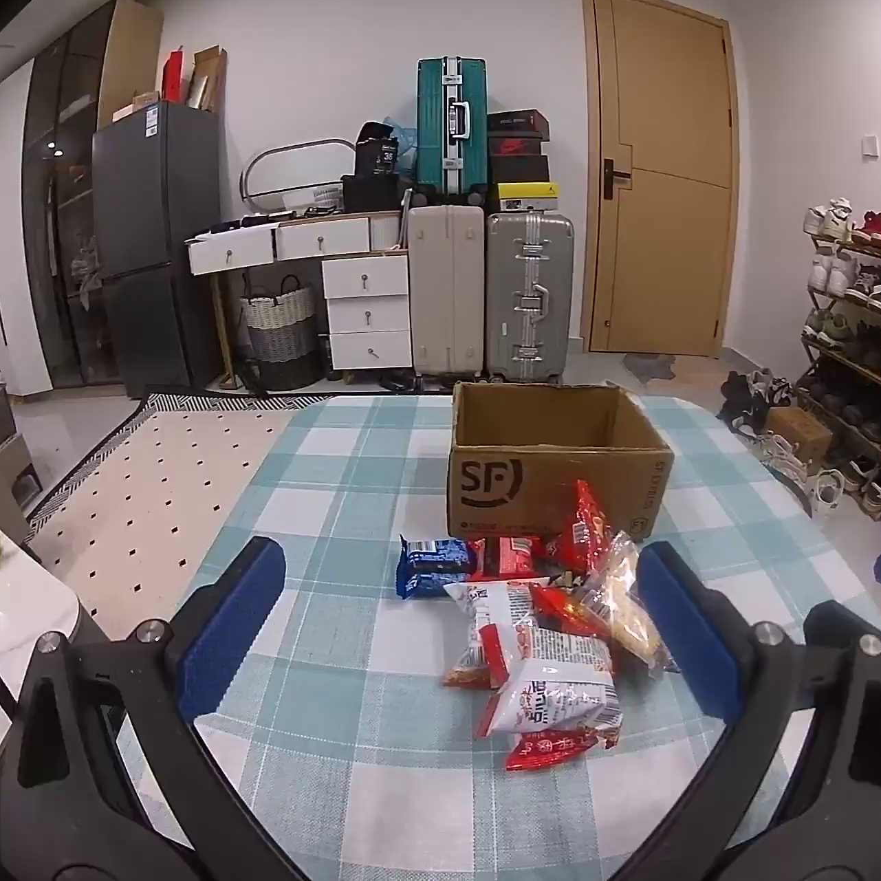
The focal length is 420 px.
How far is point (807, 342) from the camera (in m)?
1.293
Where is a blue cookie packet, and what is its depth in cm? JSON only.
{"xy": [428, 565], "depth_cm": 34.3}
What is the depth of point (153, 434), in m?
1.478
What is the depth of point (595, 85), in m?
1.647
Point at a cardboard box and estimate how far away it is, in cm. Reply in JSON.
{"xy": [520, 479], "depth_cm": 36.3}
